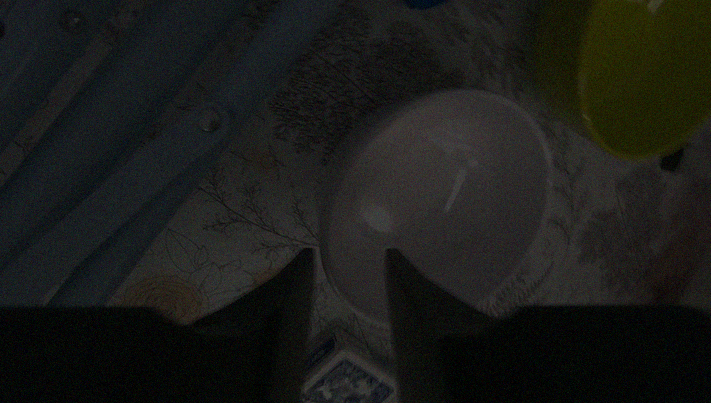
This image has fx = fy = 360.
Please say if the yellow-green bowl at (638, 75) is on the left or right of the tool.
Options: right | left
right

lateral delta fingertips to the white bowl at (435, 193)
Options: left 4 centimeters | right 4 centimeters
right 4 centimeters

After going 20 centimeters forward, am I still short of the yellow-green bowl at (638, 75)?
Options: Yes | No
No

